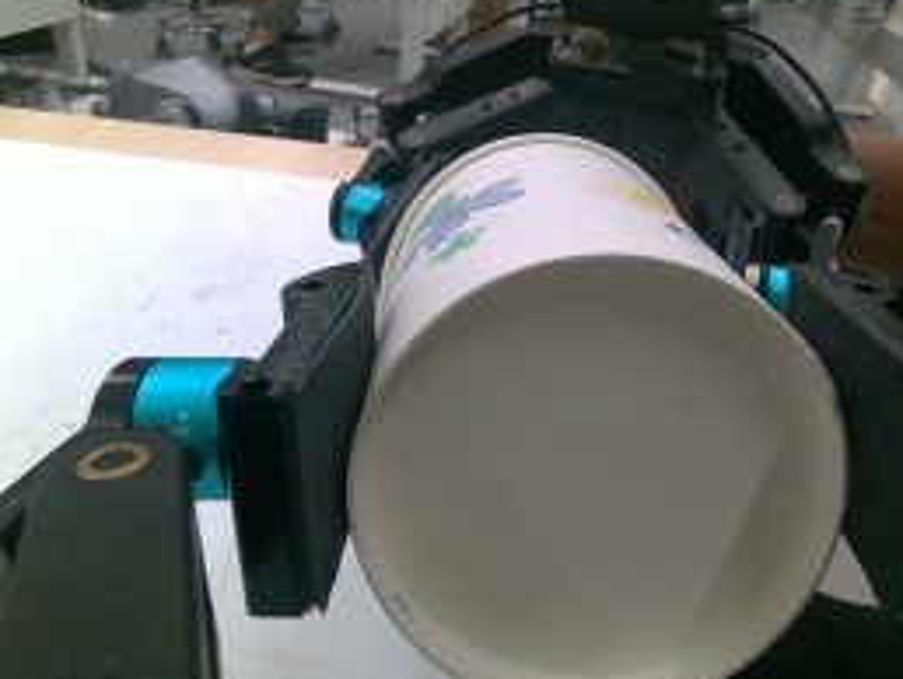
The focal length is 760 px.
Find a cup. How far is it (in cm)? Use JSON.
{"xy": [593, 484], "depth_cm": 8.3}
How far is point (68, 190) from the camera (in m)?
0.463
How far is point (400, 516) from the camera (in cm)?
8.3
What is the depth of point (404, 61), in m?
2.592
